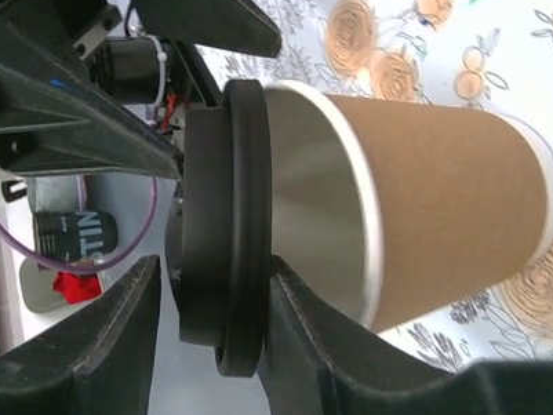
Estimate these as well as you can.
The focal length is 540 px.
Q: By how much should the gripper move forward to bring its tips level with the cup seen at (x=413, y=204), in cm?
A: 1.1 centimeters from the fingertips.
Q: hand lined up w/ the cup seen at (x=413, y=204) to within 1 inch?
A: No.
